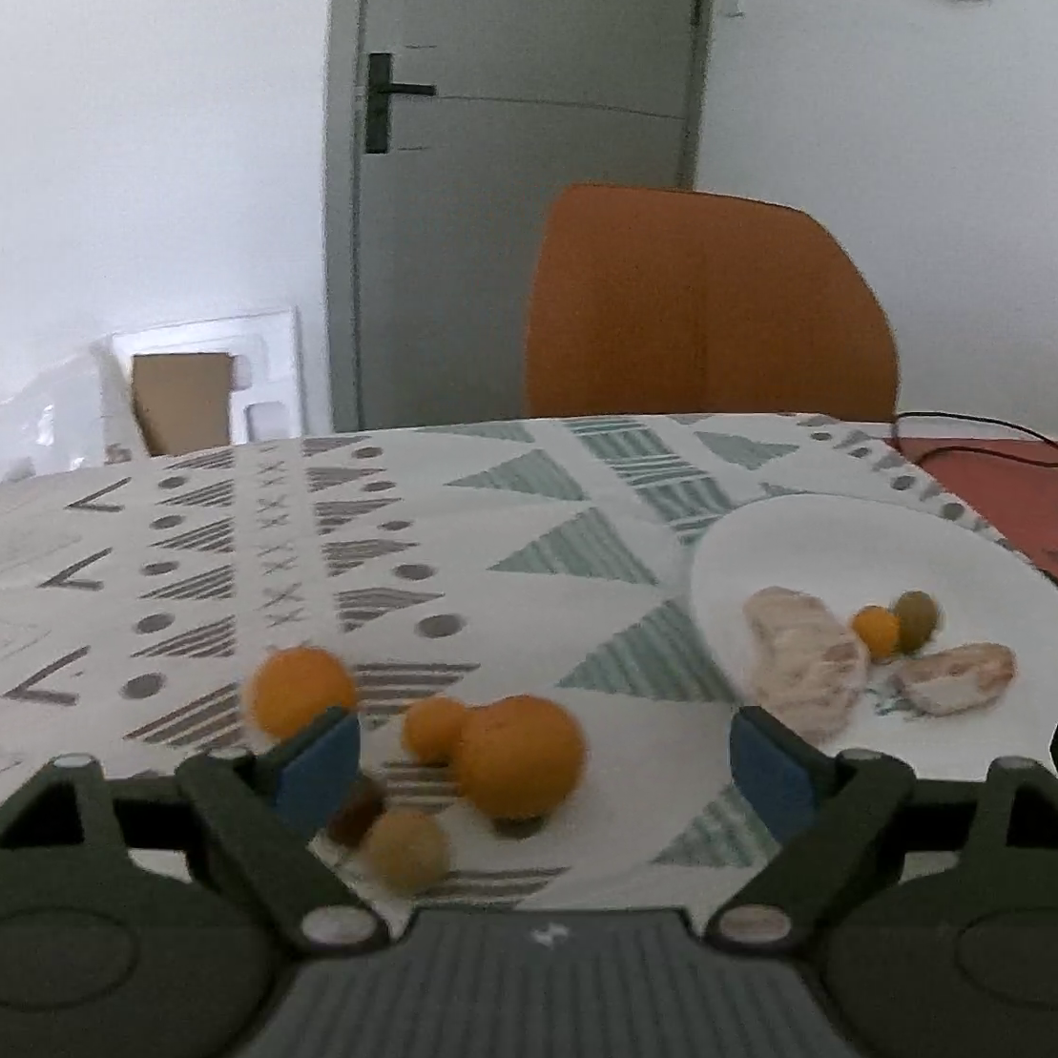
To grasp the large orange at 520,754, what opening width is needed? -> 1.6 inches.
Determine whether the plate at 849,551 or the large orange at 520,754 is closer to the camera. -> The large orange.
